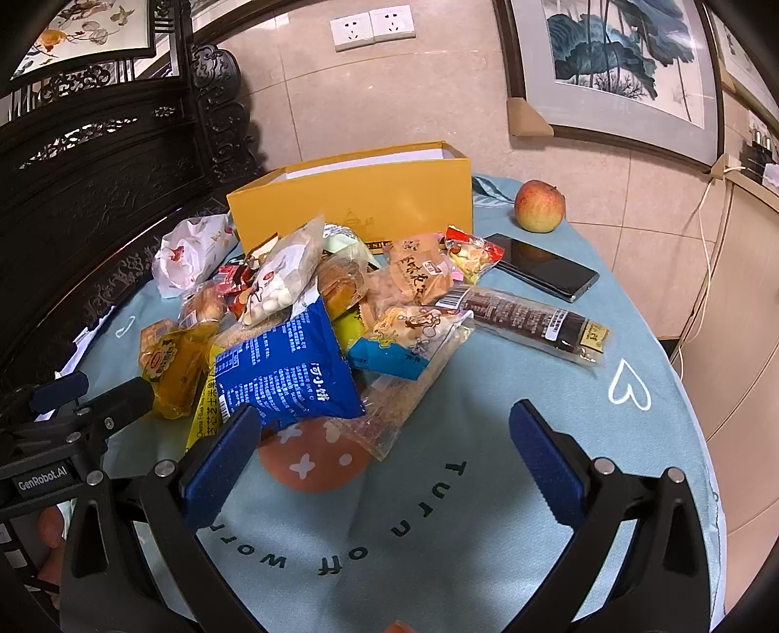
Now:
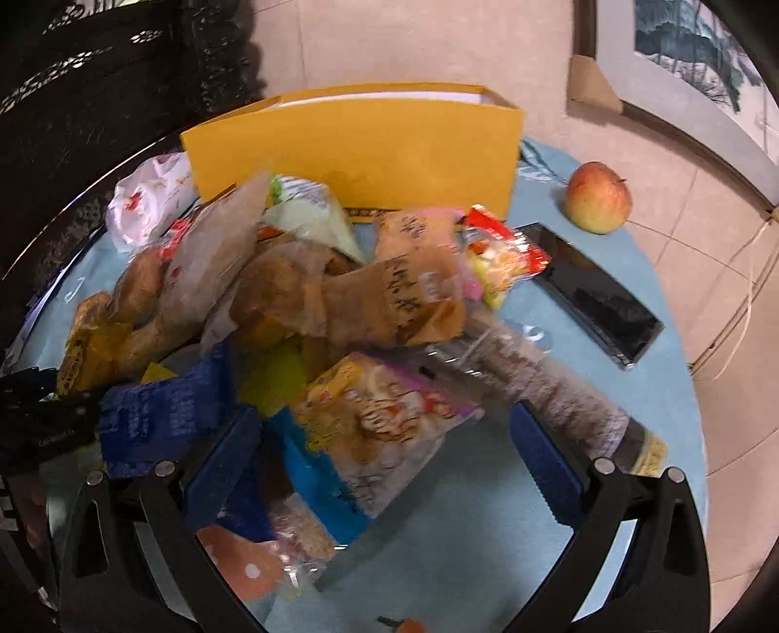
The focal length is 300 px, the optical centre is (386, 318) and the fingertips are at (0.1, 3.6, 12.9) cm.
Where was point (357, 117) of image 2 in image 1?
[362, 180]
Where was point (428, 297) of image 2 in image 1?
[431, 272]
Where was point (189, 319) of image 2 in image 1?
[282, 303]
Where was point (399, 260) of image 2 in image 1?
[409, 258]
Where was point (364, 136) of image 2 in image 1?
[369, 192]
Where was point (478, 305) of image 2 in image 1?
[462, 282]
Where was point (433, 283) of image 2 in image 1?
[431, 265]
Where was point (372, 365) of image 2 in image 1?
[407, 306]
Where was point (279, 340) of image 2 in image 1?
[344, 311]
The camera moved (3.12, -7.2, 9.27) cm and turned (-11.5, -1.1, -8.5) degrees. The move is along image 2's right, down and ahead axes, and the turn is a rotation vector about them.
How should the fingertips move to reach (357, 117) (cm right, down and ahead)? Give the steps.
Match in image 1: (362, 180)
Lens distortion: too large to triangulate
Estimated depth ≈ 19.0 cm
Right of the camera ≈ -2.2 cm
Down from the camera ≈ -15.3 cm
Offset = (right, down, depth) - fingertips = (-2.2, -15.3, 19.0) - (0.1, 3.6, 12.9) = (-2.3, -18.9, 6.1) cm
Between the fingers? no
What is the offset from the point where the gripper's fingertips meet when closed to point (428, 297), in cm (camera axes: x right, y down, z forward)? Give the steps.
Match in image 1: (431, 272)
Lens distortion: small
With the camera's turn undone = (431, 272) rotated by (11.5, 1.1, 8.5) degrees = (451, 216)
Disparity in y = 216 - 297 = -81 px
Pixels from centre = 216 - 318 = -102 px
Depth = (focal length × move down - pixels from centre × move ahead) / disparity = (300 × (-7.2) - (-102) × 9.27) / (-81) = (-2160 - (-945.54)) / (-81) = -1214.46 / (-81) = 15.0 cm
Right of the camera = (x - centre x) × depth / focal length = (428 - 386) × 15.0 / 300 = 2.1 cm
Down from the camera = (y - centre y) × depth / focal length = (297 - 318) × 15.0 / 300 = -1.1 cm
Offset = (right, down, depth) - fingertips = (2.1, -1.1, 15.0) - (0.1, 3.6, 12.9) = (2.0, -4.7, 2.1) cm
Between the fingers? no
